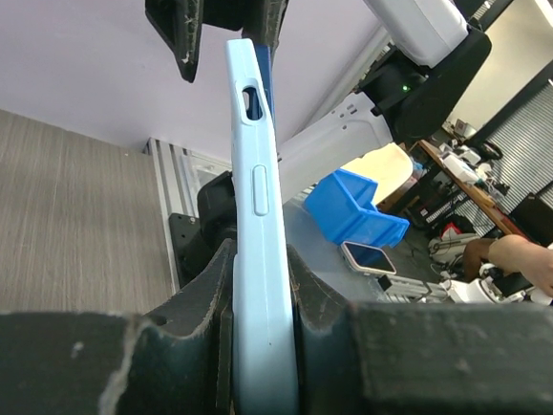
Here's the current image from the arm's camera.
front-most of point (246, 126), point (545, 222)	Point (246, 126)
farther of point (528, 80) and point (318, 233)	Point (528, 80)
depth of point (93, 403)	29 millimetres
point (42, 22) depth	527 millimetres
